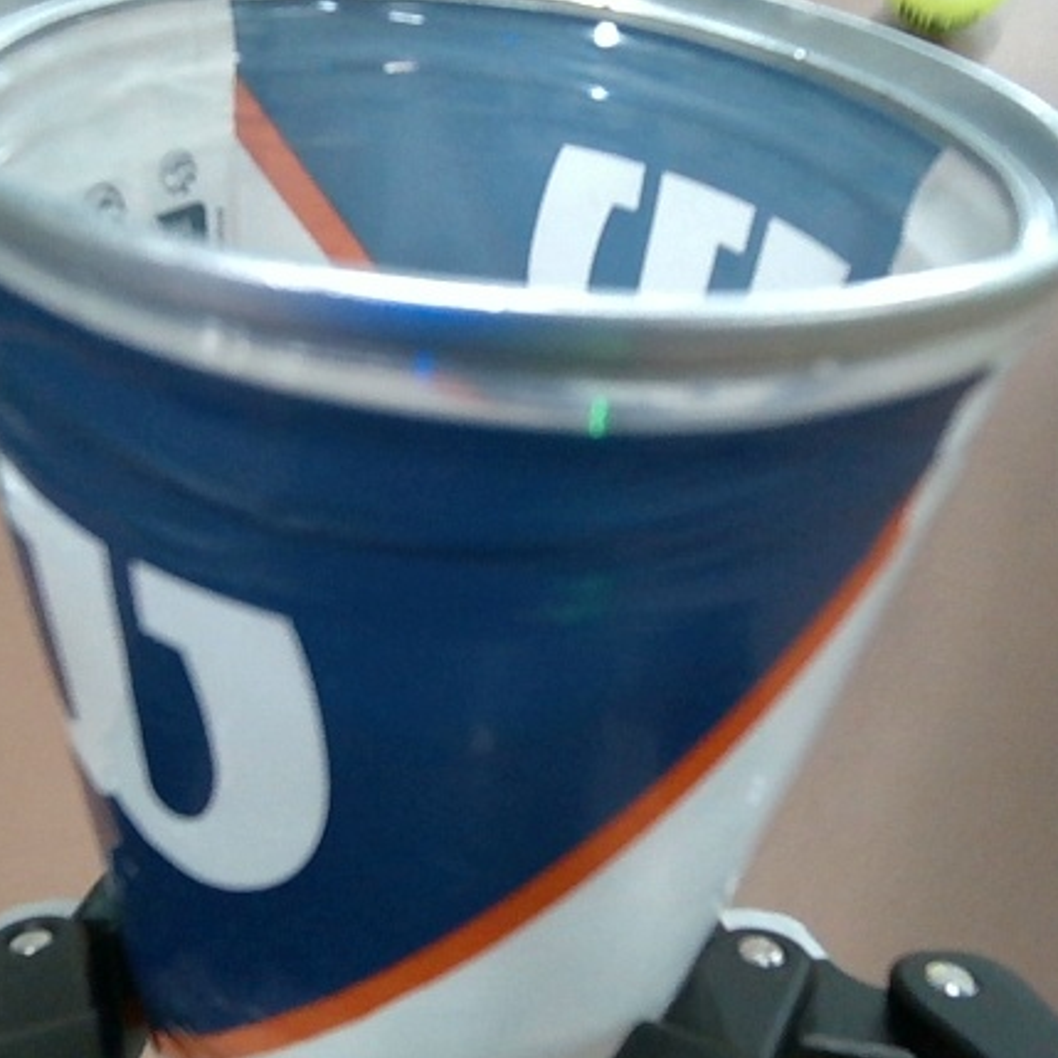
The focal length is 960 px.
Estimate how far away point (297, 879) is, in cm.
8.9
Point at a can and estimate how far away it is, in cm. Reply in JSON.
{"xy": [462, 531], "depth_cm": 7.5}
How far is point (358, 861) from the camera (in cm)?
8.7
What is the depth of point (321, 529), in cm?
7.5
